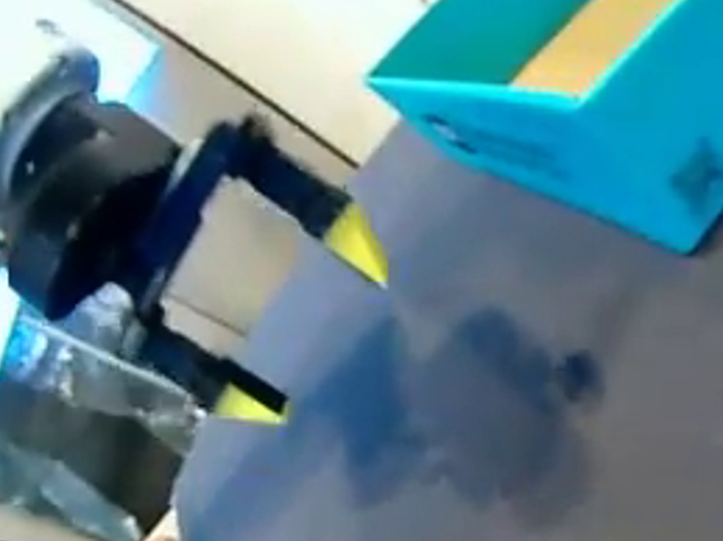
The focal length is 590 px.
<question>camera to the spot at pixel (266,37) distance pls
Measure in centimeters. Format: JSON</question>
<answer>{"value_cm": 176.9}</answer>
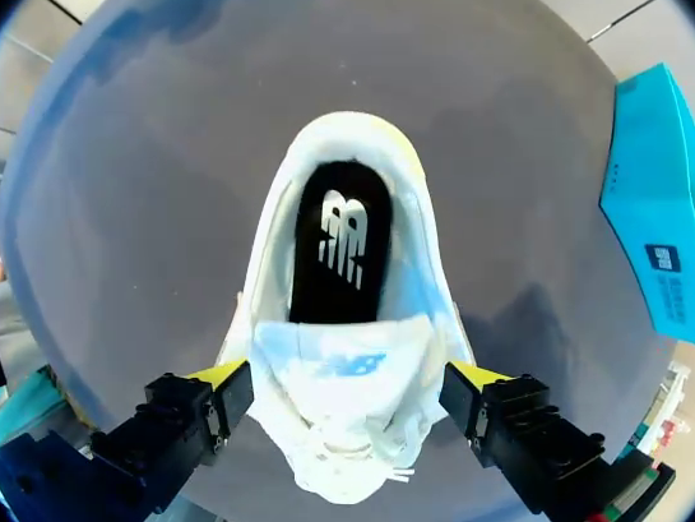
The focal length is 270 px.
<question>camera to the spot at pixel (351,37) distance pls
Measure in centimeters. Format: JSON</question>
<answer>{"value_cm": 19.2}</answer>
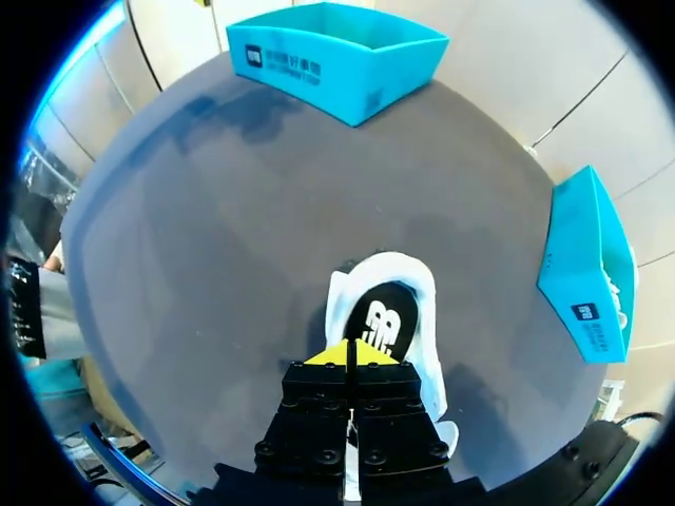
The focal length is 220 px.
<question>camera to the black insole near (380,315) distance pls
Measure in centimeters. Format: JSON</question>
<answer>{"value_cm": 17.6}</answer>
